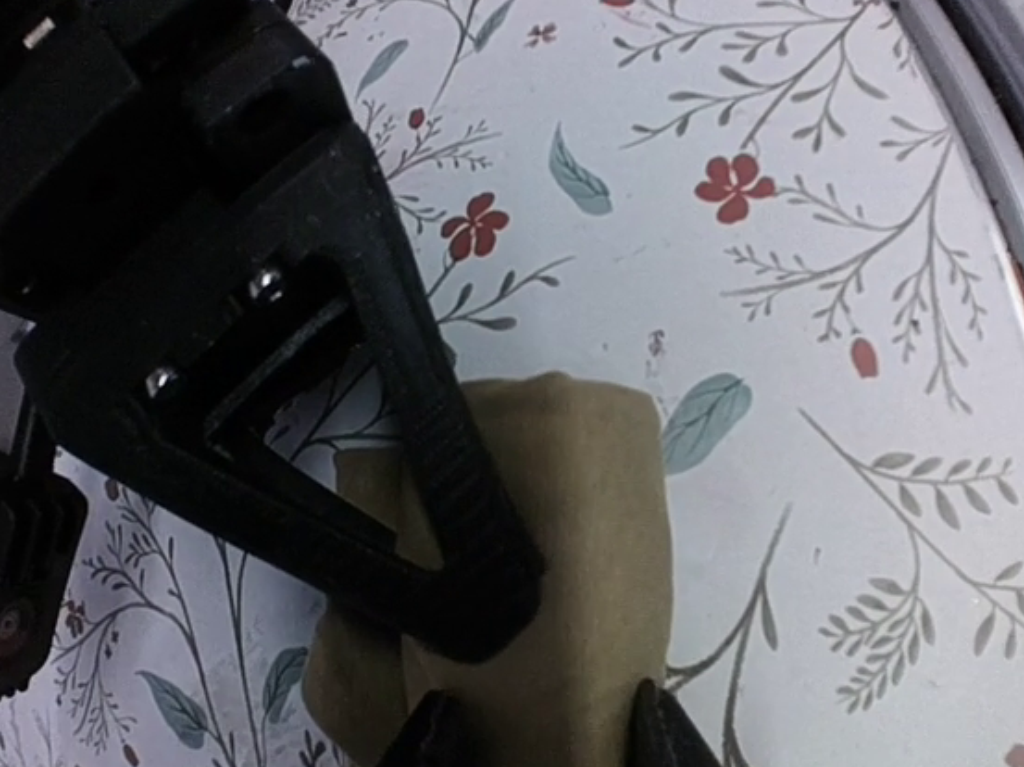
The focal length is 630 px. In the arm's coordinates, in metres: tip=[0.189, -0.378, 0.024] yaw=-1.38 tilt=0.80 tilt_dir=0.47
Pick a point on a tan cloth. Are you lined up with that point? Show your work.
Tan cloth: at (574, 443)
Going straight down, the gripper lands at: (549, 716)
Error right in the picture ≈ 0.007 m
Error up in the picture ≈ 0.042 m
Picture right, in the arm's axes = (cos(yaw), sin(yaw)) = (cos(-1.38), sin(-1.38)) = (0.190, -0.982)
Picture up, in the arm's axes = (-sin(yaw), cos(yaw)) = (0.982, 0.190)
Move = error right × picture right + error up × picture up = 0.007 × (0.190, -0.982) + 0.042 × (0.982, 0.190) = (0.043, 0.001) m
New position = tip + move = (0.189, -0.378) + (0.043, 0.001) = (0.232, -0.377) m
Distance to move = √(0.043² + 0.001²) = 0.043 m
Lined up (within 0.02 m)? 0.043 ≥ 0.02, so no
